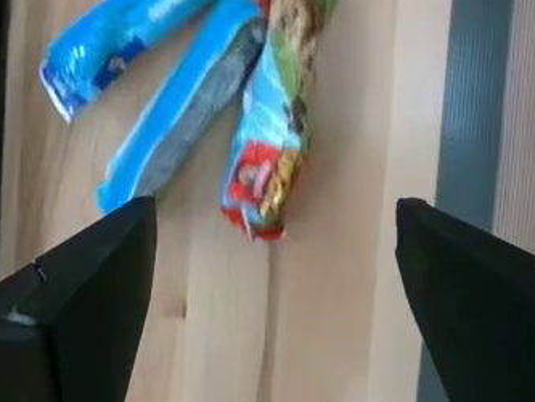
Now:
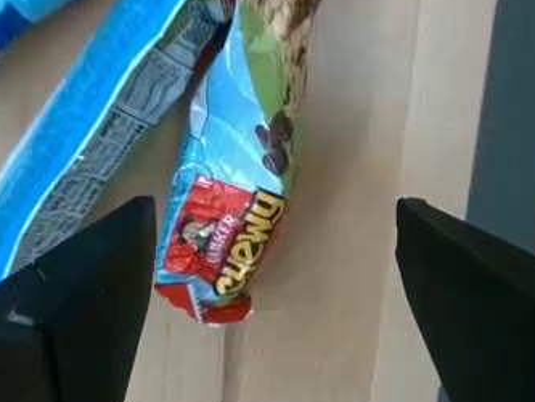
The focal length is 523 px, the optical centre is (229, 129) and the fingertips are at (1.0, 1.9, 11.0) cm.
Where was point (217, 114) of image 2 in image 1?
[259, 99]
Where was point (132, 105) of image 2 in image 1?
[207, 94]
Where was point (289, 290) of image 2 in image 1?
[312, 225]
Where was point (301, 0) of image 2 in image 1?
[309, 27]
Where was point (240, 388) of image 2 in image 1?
[279, 293]
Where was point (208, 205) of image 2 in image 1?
[254, 156]
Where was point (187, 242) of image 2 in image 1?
[240, 181]
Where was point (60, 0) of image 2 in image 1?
[163, 33]
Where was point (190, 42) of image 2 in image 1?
[242, 56]
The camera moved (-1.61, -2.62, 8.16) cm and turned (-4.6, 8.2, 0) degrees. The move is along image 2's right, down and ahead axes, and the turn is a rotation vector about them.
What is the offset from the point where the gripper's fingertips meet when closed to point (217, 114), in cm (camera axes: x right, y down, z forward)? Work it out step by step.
In image 1: (259, 99)
Lens distortion: small
Corrected for the turn = (259, 99) rotated by (4.6, -8.2, 0) degrees = (184, 56)
Shift in y = 56 - 114 = -58 px
Pixels from centre = 56 - 129 = -73 px
Depth = (focal length × move down - pixels from centre × move ahead) / shift = (523 × (-2.62) - (-73) × 8.16) / (-58) = (-1370.26 - (-595.68)) / (-58) = -774.58 / (-58) = 13.4 cm
Right of the camera = (x - centre x) × depth / focal length = (217 - 229) × 13.4 / 523 = -0.3 cm
Down from the camera = (y - centre y) × depth / focal length = (114 - 129) × 13.4 / 523 = -0.4 cm
From the fingertips = (right, down, depth) - fingertips = (-0.3, -0.4, 13.4) - (1.0, 1.9, 11.0) = (-1.3, -2.3, 2.4) cm
Would closing now pinch that exact spot? no
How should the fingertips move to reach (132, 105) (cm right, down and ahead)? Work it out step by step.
In image 1: (207, 94)
Lens distortion: small
Corrected for the turn = (207, 94) rotated by (4.6, -8.2, 0) degrees = (130, 50)
Shift in y = 50 - 105 = -55 px
Pixels from centre = 50 - 129 = -79 px
Depth = (focal length × move down - pixels from centre × move ahead) / shift = (523 × (-2.62) - (-79) × 8.16) / (-55) = (-1370.26 - (-644.64)) / (-55) = -725.62 / (-55) = 13.2 cm
Right of the camera = (x - centre x) × depth / focal length = (132 - 229) × 13.2 / 523 = -2.4 cm
Down from the camera = (y - centre y) × depth / focal length = (105 - 129) × 13.2 / 523 = -0.6 cm
From the fingertips = (right, down, depth) - fingertips = (-2.4, -0.6, 13.2) - (1.0, 1.9, 11.0) = (-3.4, -2.5, 2.2) cm
Would closing now pinch that exact spot? no
